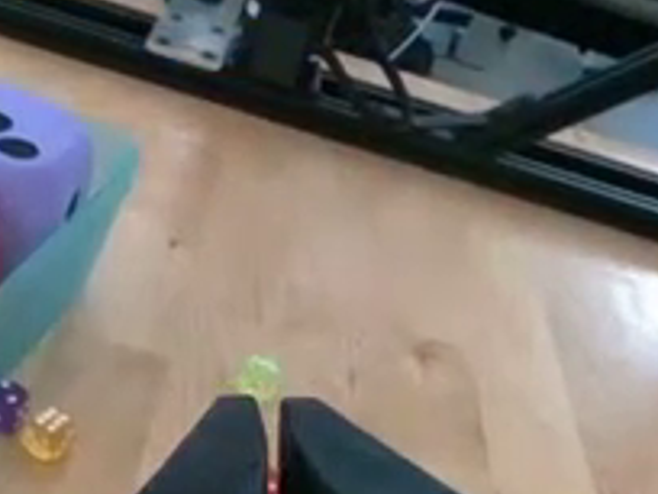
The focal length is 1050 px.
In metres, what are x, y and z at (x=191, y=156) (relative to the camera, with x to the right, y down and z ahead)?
(-0.080, -0.052, 0.599)

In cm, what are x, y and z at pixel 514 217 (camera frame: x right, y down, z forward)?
(11.2, -1.8, 67.2)

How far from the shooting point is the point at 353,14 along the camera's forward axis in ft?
2.203

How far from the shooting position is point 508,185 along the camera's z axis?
69.8 cm

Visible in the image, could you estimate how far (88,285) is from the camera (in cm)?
45.3

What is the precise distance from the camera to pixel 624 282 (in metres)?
0.644

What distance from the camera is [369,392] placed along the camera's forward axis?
461 millimetres

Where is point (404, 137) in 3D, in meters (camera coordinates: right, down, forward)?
(0.046, -0.070, 0.686)

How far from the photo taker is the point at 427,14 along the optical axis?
1047 mm

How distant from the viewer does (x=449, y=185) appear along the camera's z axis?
0.683m

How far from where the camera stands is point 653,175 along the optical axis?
756 mm

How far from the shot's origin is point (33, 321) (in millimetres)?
389

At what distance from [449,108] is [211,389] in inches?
14.67

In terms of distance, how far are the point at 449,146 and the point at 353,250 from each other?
155mm

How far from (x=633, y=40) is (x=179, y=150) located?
57.8 centimetres

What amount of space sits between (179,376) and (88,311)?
5.0 cm

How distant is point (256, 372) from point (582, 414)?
16.2 cm

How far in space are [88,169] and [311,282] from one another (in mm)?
150
